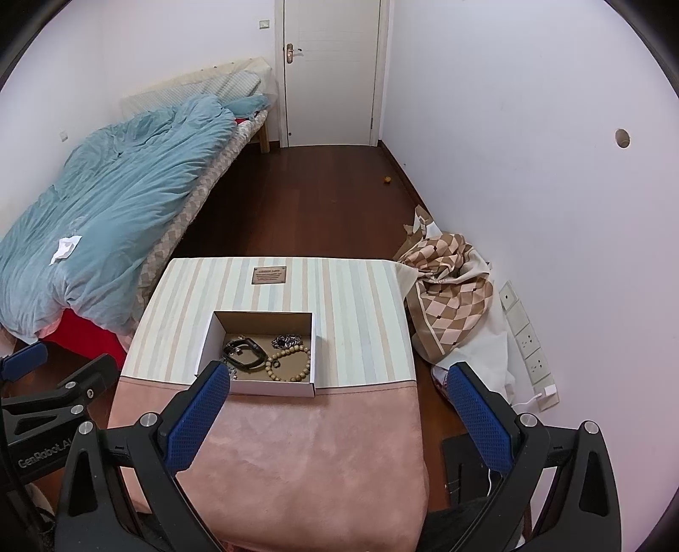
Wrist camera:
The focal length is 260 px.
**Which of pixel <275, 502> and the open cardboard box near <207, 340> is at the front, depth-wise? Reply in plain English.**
Comparing pixel <275, 502> with the open cardboard box near <207, 340>, the nearer to the camera is pixel <275, 502>.

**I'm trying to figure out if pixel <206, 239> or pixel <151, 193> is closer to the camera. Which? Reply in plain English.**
Of the two, pixel <206, 239> and pixel <151, 193>, the one nearest the camera is pixel <151, 193>.

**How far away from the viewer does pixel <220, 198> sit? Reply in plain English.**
Pixel <220, 198> sits 1599 mm from the camera.

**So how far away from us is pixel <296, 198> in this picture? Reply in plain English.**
Judging by eye, pixel <296, 198> is 1586 mm from the camera.

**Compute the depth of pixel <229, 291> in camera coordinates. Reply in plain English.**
Measured from the camera, pixel <229, 291> is 525 mm away.

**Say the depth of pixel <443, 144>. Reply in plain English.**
Looking through the camera, pixel <443, 144> is about 1095 mm away.

